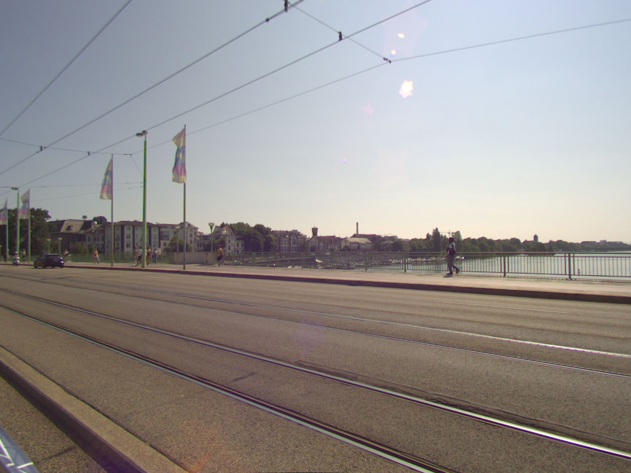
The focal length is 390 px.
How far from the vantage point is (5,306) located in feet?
32.1

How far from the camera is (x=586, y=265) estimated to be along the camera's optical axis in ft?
53.0

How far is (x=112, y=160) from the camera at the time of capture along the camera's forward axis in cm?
3544

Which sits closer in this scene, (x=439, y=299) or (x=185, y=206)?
(x=439, y=299)

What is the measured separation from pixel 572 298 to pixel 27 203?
203ft

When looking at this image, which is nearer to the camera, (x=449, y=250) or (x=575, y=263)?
(x=575, y=263)

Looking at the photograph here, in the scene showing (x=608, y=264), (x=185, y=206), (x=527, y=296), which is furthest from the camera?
(x=185, y=206)

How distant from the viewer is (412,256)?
21.1 meters

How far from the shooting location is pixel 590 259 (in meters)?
16.1

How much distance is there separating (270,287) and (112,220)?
986 inches

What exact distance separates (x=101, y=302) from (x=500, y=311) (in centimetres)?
1002

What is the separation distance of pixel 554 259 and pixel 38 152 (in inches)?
832

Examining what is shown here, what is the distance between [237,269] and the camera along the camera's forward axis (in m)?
28.4

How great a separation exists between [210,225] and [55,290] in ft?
62.8

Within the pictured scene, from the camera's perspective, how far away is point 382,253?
22.2 m

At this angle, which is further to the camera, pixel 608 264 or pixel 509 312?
pixel 608 264

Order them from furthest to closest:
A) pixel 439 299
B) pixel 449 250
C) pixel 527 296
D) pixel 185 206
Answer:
pixel 185 206, pixel 449 250, pixel 527 296, pixel 439 299

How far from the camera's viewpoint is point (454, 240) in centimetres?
1891

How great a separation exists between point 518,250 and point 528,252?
1.24 feet

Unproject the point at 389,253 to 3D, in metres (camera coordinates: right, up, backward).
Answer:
(4.10, -0.91, -21.88)

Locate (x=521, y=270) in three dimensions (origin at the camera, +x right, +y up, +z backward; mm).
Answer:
(9150, -1460, -17705)

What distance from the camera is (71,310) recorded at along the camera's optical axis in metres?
9.23

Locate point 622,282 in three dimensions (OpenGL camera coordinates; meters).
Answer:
(11.17, -1.62, -14.63)
